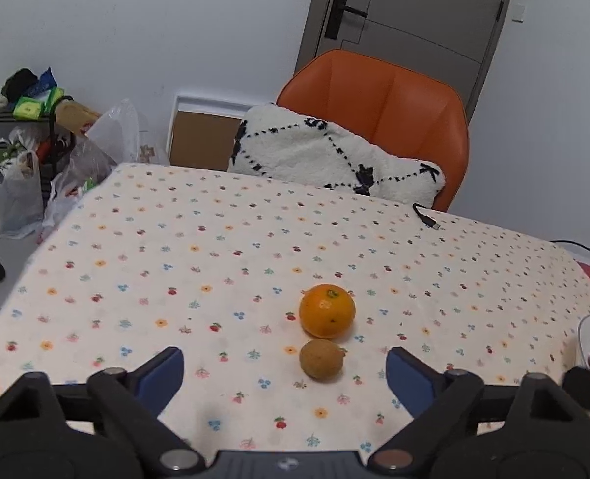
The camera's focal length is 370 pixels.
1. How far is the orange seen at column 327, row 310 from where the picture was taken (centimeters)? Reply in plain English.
Maybe 22.6 centimetres.
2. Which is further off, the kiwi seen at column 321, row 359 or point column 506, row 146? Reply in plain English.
point column 506, row 146
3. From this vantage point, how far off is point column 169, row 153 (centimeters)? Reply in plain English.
Somewhere near 143.2 centimetres.
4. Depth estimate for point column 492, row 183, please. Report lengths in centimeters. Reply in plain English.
134.6 centimetres or so.
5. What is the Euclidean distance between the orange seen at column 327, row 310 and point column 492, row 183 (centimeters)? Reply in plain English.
They're about 140.3 centimetres apart.
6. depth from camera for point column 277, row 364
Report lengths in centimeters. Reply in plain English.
Around 21.4 centimetres.
